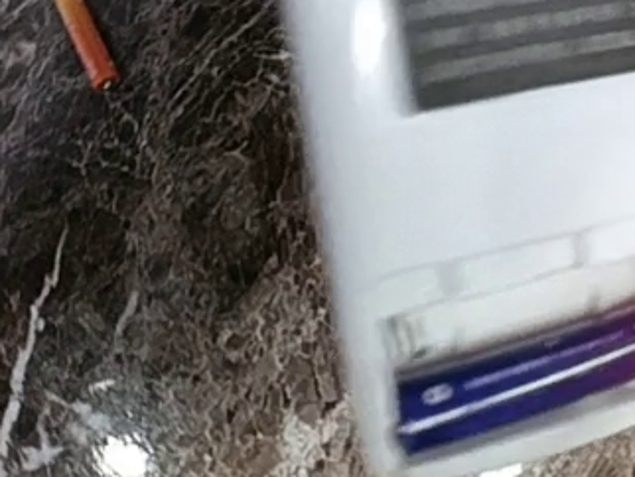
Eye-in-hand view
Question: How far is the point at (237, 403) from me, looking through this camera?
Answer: About 228 mm

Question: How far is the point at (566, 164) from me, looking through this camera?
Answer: About 69 mm

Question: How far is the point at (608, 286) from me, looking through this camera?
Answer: About 80 mm

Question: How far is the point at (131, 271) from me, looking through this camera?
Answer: About 233 mm

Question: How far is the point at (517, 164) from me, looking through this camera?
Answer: About 68 mm

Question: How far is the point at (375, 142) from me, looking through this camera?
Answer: About 66 mm

